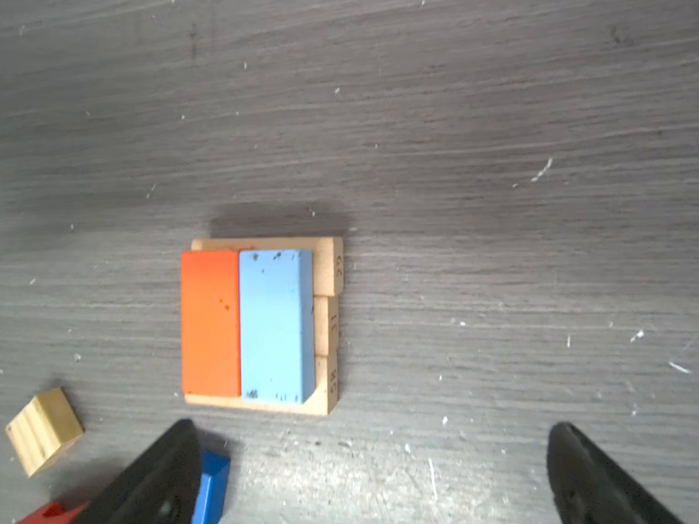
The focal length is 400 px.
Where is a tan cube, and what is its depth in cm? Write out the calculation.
Pixel: (43, 429)
Edge pixels: (28, 403), (57, 456)
Apparent size = sqrt((57 - 28)^2 + (456 - 403)^2) = 60 px
Actual size: about 3.3 cm
Depth = focal length * actual size / apparent size = 400 * 3.3 / 60 = 22.0 cm
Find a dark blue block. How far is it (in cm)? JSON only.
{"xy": [216, 466], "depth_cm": 19.8}
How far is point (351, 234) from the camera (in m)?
0.190
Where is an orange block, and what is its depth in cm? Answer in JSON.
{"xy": [212, 326], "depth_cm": 17.5}
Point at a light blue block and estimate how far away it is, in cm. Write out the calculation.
Pixel: (274, 273)
Edge pixels: (240, 328), (313, 326)
Apparent size = sqrt((313 - 240)^2 + (328 - 326)^2) = 73 px
Actual size: about 3.2 cm
Depth = focal length * actual size / apparent size = 400 * 3.2 / 73 = 17.5 cm
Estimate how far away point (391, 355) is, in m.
0.183
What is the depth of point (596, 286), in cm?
16.1
